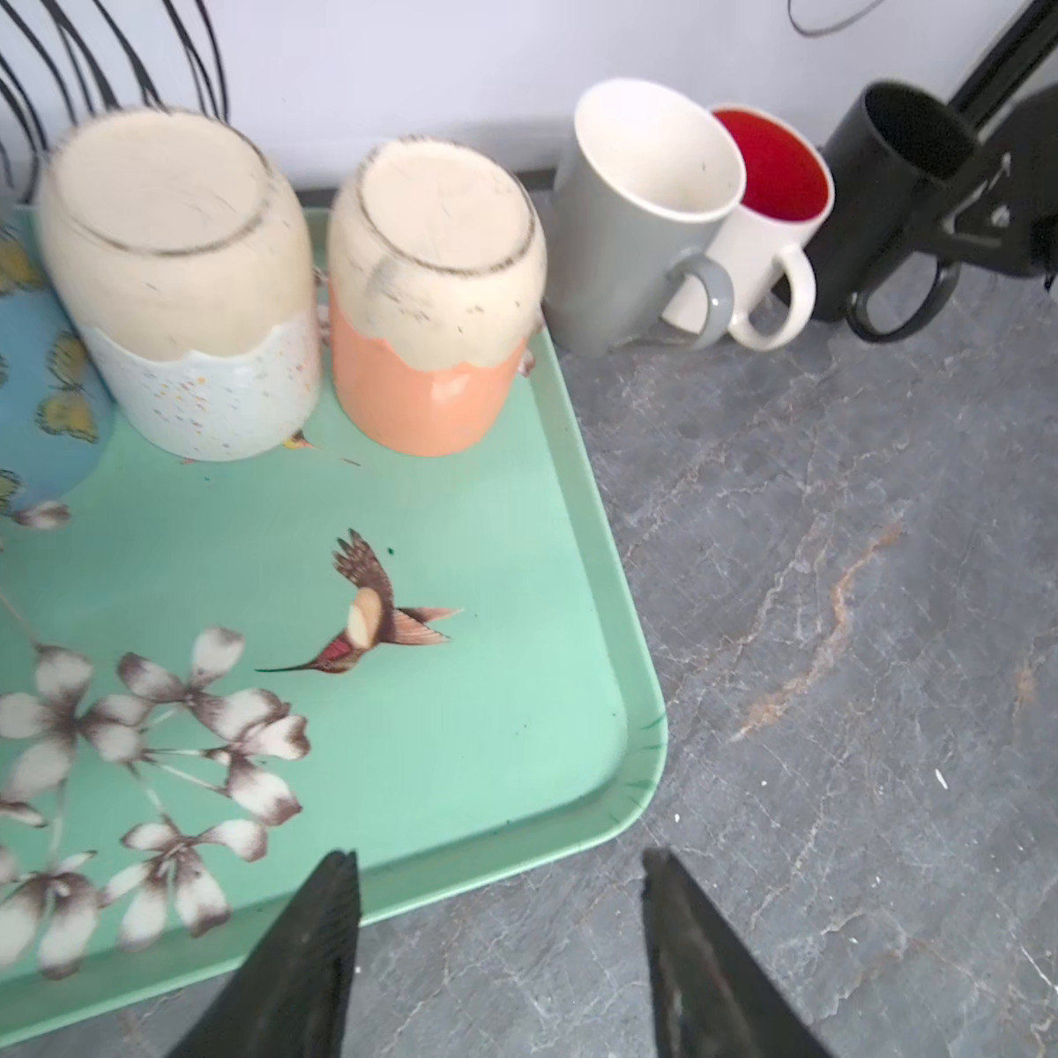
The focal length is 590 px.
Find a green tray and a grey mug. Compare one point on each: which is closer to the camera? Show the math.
Green tray: pixel (487, 743), depth ≈ 24.4 cm
Grey mug: pixel (651, 163), depth ≈ 28.9 cm
Comparison: 24.4 < 28.9
Answer: green tray
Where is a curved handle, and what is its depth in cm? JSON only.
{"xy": [793, 258], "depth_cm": 30.4}
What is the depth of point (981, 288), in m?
0.452
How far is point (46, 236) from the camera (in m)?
0.187
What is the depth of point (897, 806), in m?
0.279
